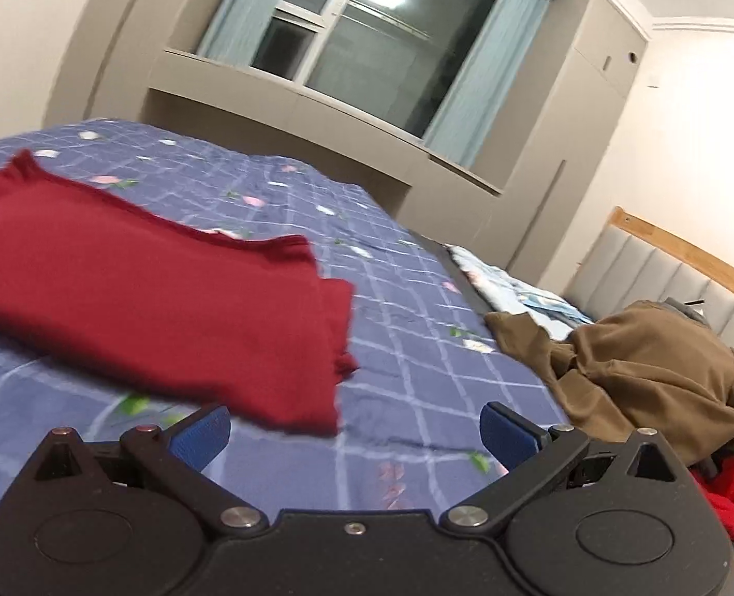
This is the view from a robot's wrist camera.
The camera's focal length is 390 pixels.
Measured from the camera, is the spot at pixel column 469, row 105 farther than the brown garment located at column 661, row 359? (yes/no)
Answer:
yes
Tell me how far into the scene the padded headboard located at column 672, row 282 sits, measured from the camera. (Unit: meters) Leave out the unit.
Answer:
1.162
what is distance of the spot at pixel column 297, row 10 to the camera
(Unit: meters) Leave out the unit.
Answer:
1.806
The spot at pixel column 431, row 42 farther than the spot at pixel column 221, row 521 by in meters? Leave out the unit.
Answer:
2.119
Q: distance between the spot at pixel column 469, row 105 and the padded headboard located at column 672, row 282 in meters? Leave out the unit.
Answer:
1.553
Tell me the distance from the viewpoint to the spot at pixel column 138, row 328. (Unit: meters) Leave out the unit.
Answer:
0.209
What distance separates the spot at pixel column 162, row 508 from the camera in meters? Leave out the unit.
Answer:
0.051
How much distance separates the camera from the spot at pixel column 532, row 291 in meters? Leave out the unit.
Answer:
1.149
